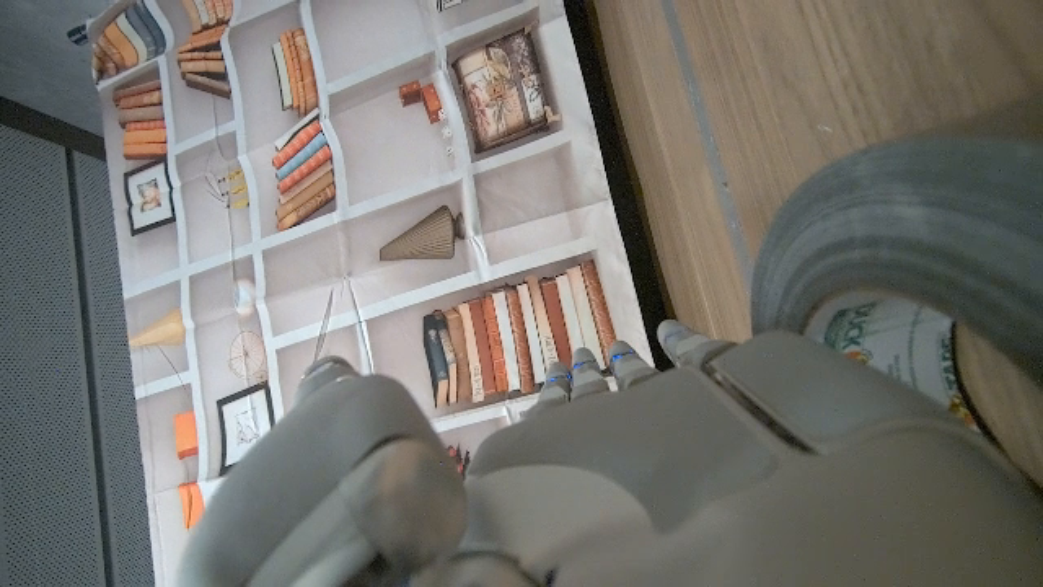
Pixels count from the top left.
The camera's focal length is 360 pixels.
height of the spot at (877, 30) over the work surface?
0.0 inches.

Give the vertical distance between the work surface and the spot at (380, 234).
14.6 inches.

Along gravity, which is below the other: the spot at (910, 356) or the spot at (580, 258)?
The spot at (910, 356).

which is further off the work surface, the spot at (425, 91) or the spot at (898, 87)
The spot at (425, 91).

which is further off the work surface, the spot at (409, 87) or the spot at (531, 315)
The spot at (409, 87).

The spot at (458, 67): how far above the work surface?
8.0 inches.

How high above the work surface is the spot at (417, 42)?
10.1 inches.

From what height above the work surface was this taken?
4.8 inches.

